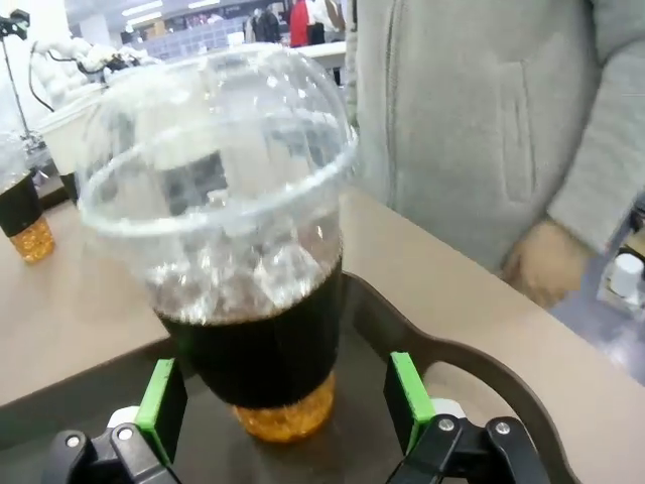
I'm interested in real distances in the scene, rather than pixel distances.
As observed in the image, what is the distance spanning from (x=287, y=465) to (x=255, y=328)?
4.28 inches

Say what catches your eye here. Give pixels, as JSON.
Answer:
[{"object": "clear dome-lidded cup", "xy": [242, 252]}]

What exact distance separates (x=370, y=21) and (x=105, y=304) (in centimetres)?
42.3

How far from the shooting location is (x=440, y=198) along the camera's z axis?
0.414 m

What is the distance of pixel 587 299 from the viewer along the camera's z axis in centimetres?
133.1

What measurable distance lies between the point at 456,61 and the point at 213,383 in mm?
358

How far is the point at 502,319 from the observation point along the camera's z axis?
23.0cm

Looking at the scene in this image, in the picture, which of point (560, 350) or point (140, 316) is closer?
point (560, 350)

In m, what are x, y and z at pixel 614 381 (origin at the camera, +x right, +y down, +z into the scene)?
(0.186, 0.084, 0.169)

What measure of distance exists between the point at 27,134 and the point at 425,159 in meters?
2.779

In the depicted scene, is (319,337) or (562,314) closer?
(319,337)

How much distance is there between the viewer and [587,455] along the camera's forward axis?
0.455ft

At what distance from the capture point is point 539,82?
281 mm

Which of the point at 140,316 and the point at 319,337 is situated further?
the point at 140,316

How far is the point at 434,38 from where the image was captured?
32.6 cm

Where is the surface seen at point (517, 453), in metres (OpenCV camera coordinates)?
(0.054, 0.057, 0.081)

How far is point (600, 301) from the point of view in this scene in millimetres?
1308

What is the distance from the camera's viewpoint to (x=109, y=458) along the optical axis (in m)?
0.083
